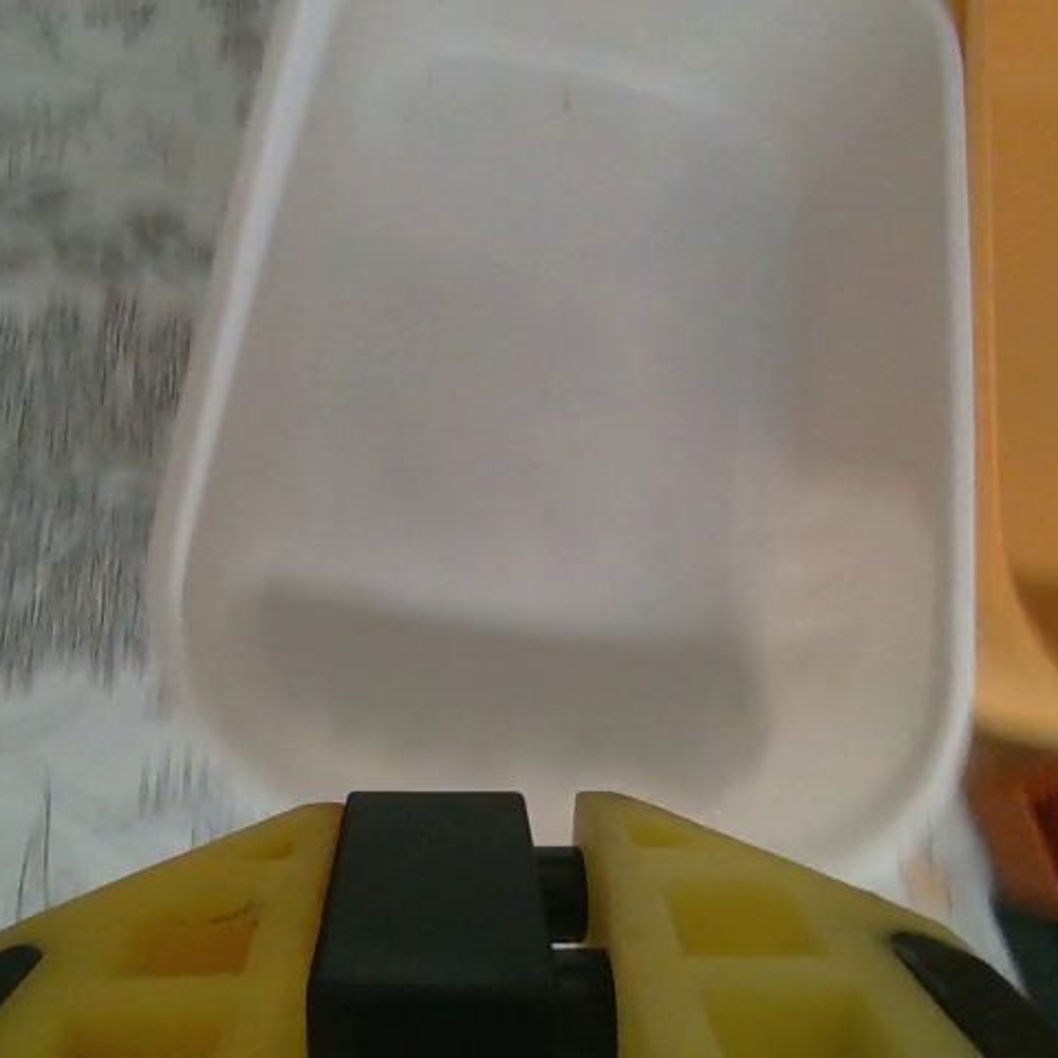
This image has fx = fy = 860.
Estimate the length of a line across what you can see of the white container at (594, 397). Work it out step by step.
Actual size ≈ 19.0 cm
Opposite edges: (175, 443), (973, 443)
Apparent size = 973 − 175 = 798 px
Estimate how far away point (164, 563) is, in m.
0.221
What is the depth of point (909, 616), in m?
0.189
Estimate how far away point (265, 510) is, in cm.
22.5
